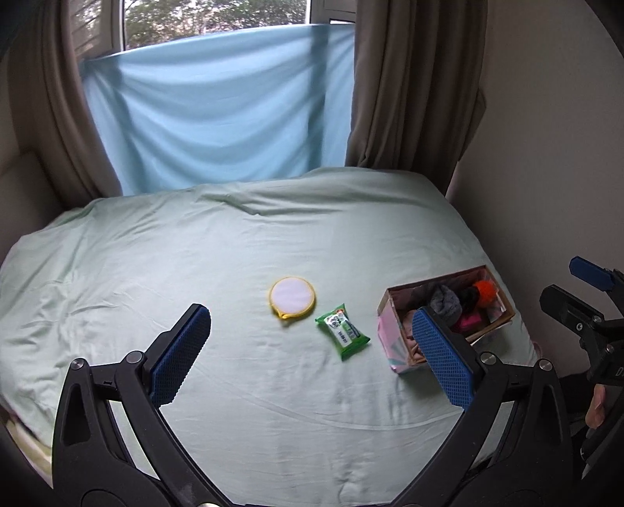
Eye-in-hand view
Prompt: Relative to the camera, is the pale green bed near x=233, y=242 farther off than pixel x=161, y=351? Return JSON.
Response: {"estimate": true}

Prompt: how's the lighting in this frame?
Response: It's fairly dim indoors, with daylight coming in from the window at the top.

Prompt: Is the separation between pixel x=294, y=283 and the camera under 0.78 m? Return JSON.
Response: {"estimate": true}

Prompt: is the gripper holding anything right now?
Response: No, the jaws are open with nothing gripped between them.

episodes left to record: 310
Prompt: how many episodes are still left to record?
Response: 310 episodes

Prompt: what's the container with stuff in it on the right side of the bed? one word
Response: Box

